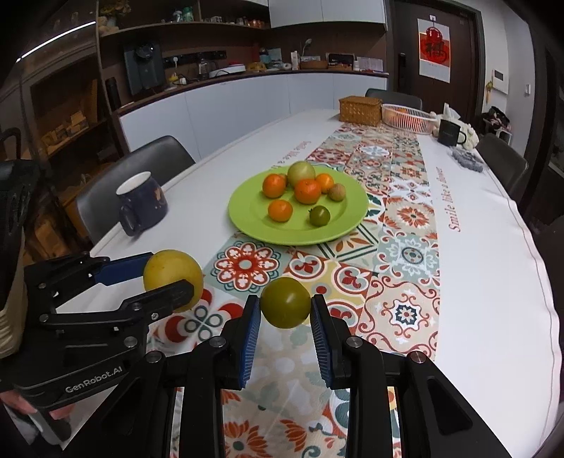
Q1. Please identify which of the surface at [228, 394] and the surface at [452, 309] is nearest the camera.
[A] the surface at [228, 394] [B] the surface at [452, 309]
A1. [A]

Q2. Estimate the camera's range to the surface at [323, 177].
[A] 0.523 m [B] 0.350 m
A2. [B]

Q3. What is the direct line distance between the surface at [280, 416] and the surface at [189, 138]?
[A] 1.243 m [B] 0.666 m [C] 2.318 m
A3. [A]

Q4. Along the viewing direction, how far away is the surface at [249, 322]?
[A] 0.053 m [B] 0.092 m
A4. [B]

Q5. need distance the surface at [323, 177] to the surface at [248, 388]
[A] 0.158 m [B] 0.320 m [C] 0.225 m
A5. [B]

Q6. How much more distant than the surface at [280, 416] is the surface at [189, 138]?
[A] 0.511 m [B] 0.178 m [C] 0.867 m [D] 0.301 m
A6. [C]

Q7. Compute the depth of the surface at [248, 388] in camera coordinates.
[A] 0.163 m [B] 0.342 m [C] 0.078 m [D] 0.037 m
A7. [A]

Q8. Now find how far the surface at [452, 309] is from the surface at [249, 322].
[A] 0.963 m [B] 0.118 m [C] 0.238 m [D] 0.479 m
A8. [C]

